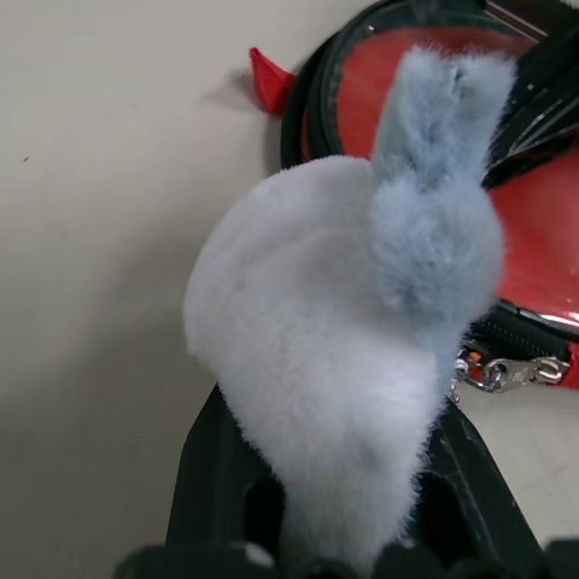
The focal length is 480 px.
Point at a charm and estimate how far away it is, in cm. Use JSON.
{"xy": [335, 363], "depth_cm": 5.6}
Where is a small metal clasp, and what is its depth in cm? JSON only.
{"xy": [498, 373], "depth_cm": 12.1}
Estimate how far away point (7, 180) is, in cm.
14.0
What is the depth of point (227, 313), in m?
0.069
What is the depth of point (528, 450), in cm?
12.1
